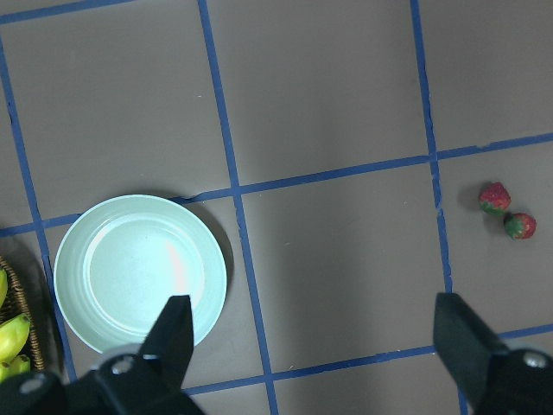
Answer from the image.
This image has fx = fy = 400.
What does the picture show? A black gripper is above a grey surface marked with blue lines, with a pale round plate, two strawberries and part of a basket holding yellow-green items.
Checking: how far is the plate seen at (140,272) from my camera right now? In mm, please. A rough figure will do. Its depth is about 465 mm.
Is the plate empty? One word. Yes
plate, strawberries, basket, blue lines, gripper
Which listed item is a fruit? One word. Strawberries
